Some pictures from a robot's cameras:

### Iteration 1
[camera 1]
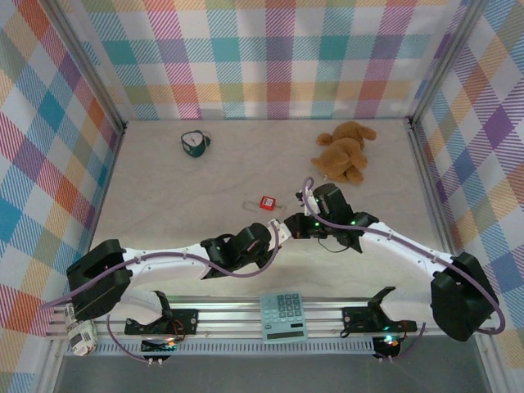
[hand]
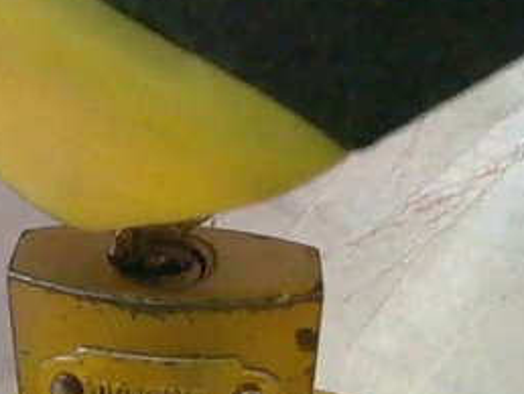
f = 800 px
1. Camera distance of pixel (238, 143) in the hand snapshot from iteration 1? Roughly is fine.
0.04 m

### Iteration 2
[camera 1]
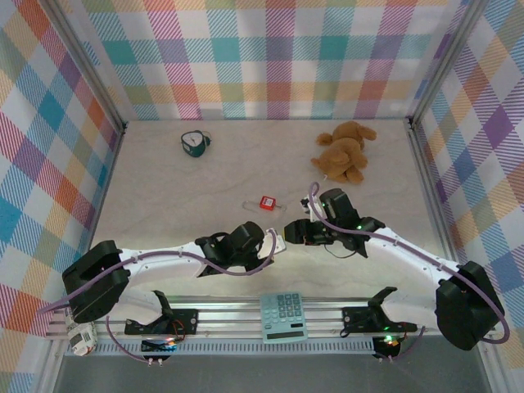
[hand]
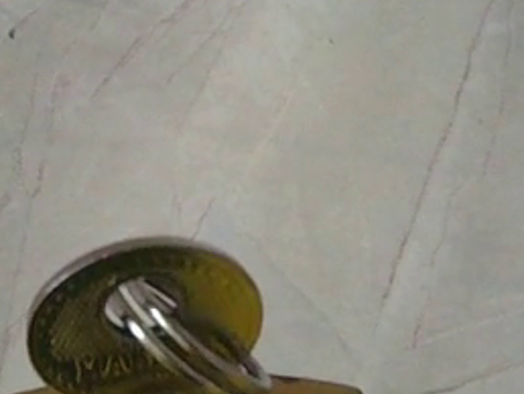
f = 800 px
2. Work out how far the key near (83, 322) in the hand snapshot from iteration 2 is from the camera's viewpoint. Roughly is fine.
0.06 m
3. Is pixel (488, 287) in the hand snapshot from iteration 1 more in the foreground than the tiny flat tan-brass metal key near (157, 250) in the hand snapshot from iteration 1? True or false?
False
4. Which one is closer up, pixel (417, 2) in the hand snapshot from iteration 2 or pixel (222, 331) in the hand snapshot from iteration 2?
Pixel (222, 331) in the hand snapshot from iteration 2
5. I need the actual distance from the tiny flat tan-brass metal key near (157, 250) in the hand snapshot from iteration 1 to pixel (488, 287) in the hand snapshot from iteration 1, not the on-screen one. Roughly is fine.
0.13 m
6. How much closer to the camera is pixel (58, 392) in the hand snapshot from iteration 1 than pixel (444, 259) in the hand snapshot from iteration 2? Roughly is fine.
0.08 m
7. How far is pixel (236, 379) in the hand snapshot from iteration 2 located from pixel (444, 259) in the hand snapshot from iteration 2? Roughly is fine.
0.10 m
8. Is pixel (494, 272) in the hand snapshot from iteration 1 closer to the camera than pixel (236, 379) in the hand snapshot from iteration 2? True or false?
False
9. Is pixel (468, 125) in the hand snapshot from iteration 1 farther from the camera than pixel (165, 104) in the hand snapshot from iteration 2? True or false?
True
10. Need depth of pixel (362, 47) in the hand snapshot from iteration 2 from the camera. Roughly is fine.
0.16 m
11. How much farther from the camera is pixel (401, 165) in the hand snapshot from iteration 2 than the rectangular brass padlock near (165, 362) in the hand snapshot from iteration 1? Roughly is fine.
0.09 m
